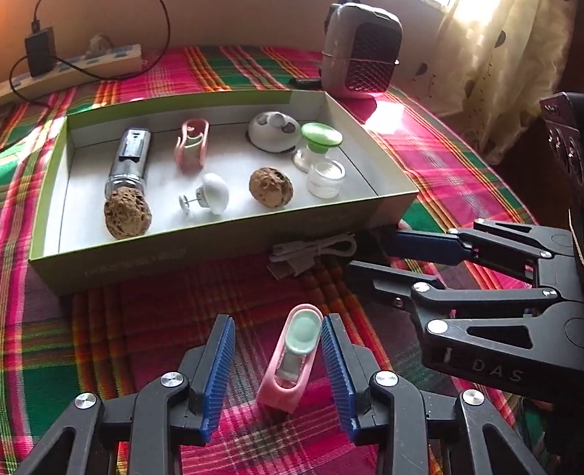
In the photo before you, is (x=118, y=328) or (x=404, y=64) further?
(x=404, y=64)

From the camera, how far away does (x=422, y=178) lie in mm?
274

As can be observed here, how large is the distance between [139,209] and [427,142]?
0.341 meters

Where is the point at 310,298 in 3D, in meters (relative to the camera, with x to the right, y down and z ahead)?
(0.010, 0.034, 0.164)

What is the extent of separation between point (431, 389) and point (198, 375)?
0.443 ft

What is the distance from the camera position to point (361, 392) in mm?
73

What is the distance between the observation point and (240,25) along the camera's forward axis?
1.410 feet

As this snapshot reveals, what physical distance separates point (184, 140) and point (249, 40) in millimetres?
394

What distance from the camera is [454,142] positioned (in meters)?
0.375

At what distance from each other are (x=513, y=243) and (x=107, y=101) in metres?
0.378

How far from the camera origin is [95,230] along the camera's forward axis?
15.6 centimetres

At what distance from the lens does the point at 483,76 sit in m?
0.563

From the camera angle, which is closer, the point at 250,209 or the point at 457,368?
the point at 457,368

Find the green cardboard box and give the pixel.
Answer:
(200, 247)

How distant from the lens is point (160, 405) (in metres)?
0.063

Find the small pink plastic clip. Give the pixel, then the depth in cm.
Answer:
[290,360], 11.4 cm

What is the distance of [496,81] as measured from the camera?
53.9 centimetres

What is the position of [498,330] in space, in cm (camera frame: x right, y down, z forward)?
(7.5, 3.2, 8.5)

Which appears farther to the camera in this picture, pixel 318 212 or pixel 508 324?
pixel 318 212
